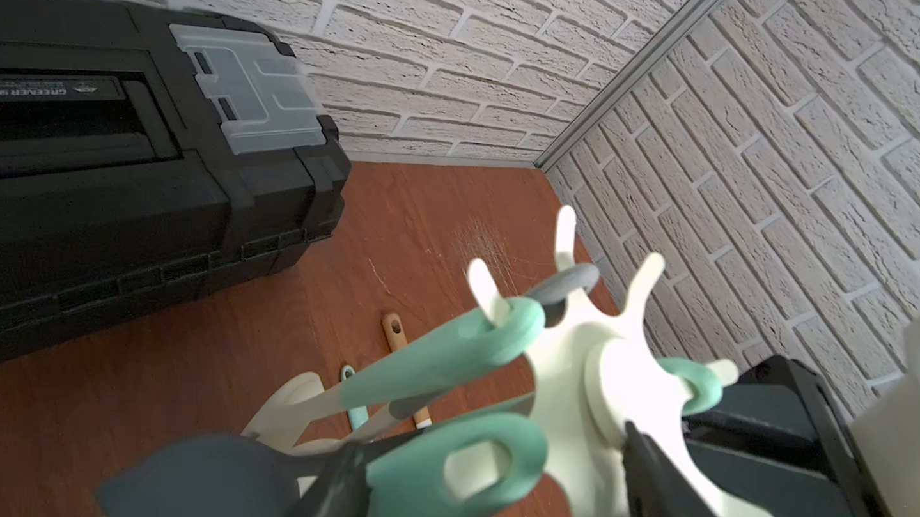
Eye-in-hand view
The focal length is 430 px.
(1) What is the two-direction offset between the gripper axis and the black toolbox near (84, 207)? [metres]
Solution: left by 0.253, down by 0.030
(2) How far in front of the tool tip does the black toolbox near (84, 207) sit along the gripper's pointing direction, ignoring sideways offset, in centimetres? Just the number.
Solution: 17.3
